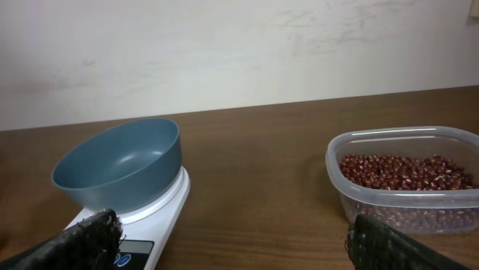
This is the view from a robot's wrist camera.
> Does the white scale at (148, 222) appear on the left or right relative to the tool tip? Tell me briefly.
Looks like left.
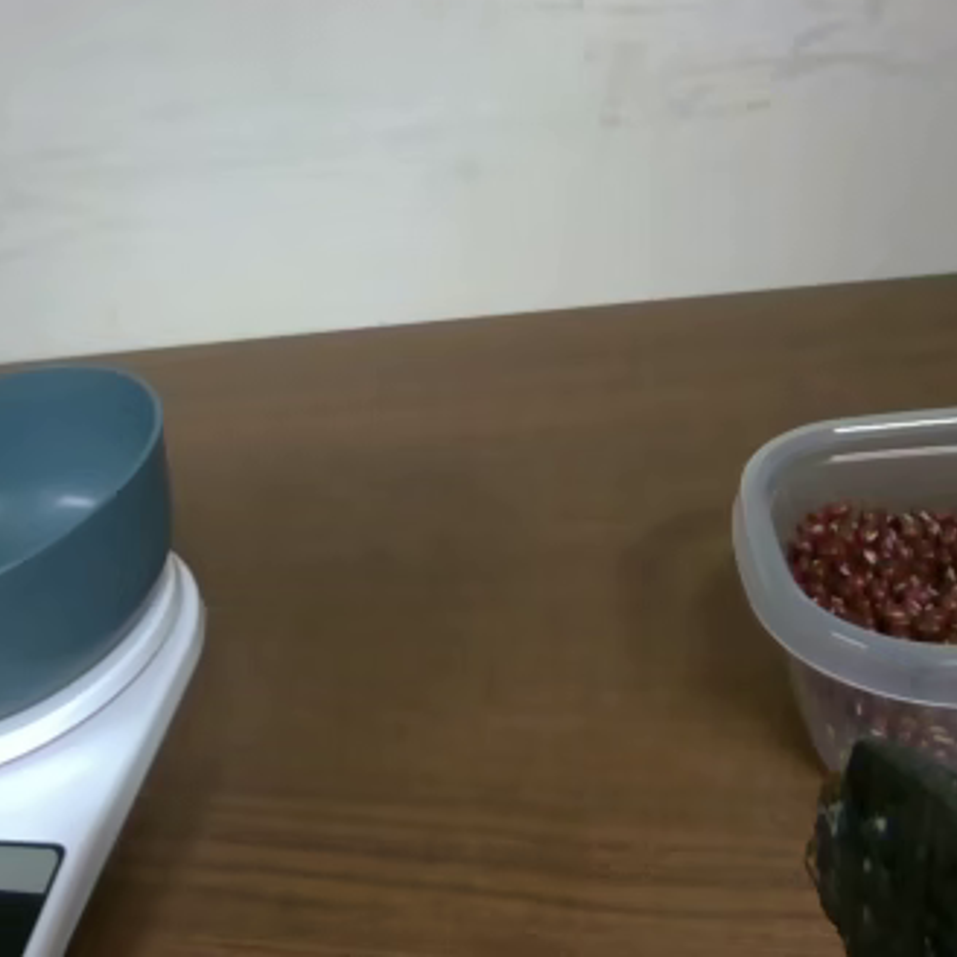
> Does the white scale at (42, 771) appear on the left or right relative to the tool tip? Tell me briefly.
Looks like left.
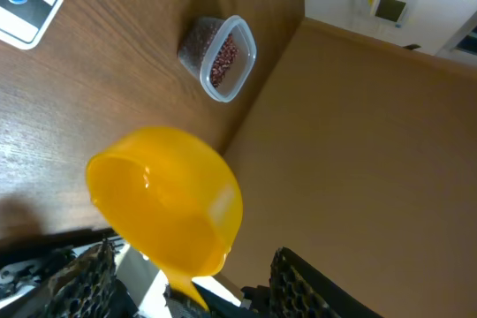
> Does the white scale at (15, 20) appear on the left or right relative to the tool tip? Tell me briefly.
Looks like left.
